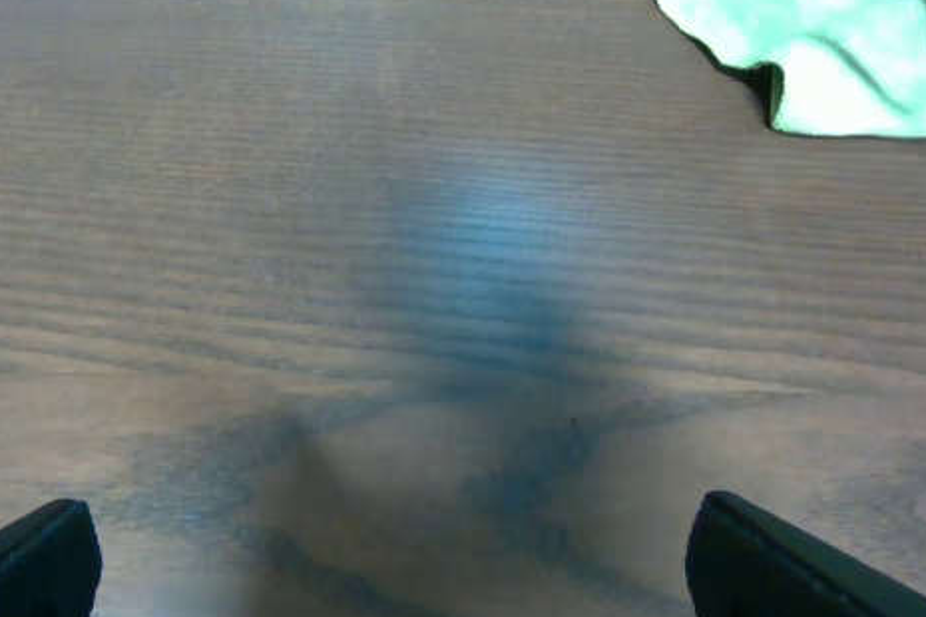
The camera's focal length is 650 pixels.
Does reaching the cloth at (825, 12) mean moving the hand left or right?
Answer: right
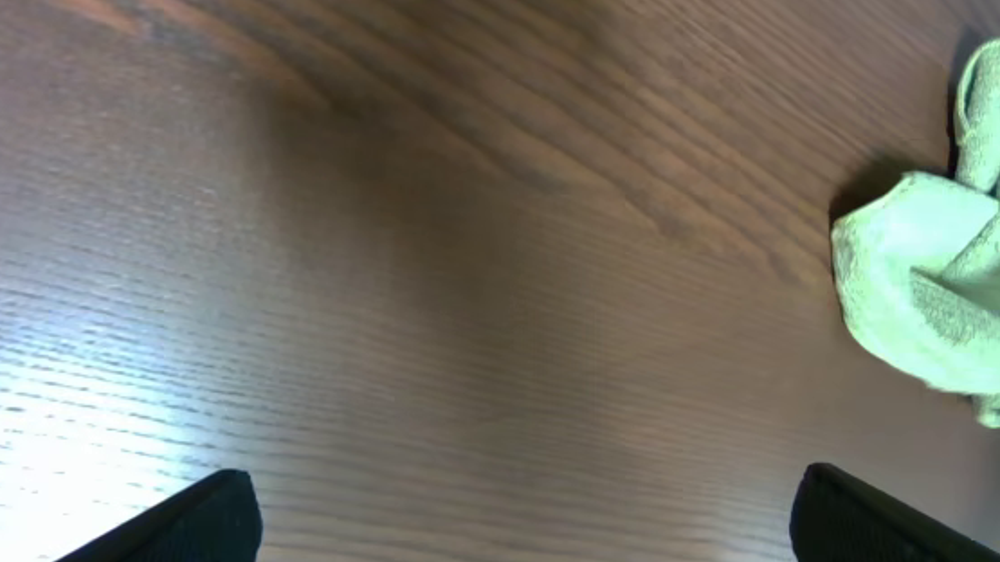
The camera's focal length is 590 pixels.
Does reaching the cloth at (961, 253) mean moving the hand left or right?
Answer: right
